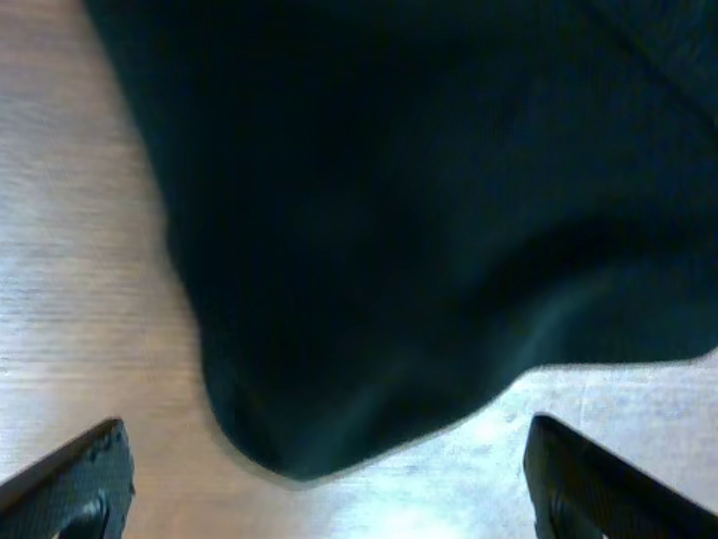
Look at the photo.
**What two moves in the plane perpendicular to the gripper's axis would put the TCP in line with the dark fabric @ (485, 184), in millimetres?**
right: 34 millimetres, up: 43 millimetres

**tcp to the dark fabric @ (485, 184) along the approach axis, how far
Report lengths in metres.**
0.032 metres

